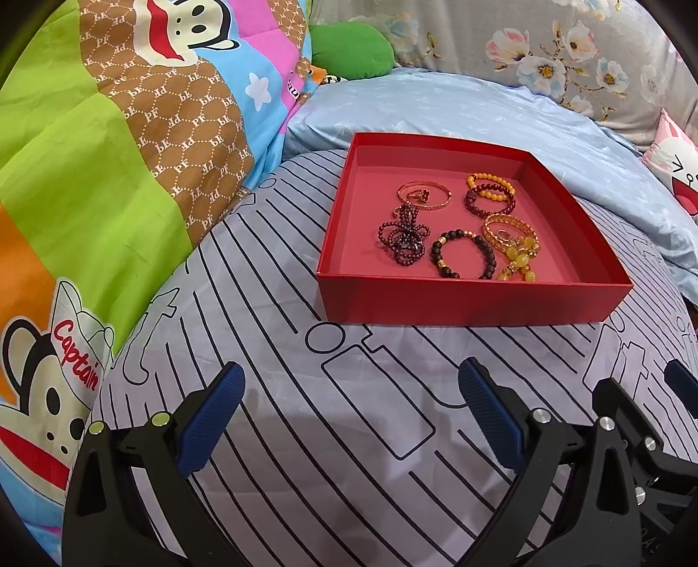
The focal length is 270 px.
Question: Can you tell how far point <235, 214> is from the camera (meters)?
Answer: 0.274 meters

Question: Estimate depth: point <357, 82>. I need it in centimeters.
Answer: 64.3 centimeters

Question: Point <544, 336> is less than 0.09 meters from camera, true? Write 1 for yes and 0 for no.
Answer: 0

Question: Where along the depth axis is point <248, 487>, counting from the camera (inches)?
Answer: 4.4 inches

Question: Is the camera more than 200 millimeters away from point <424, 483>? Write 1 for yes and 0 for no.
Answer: 0

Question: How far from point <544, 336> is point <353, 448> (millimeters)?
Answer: 155 millimeters

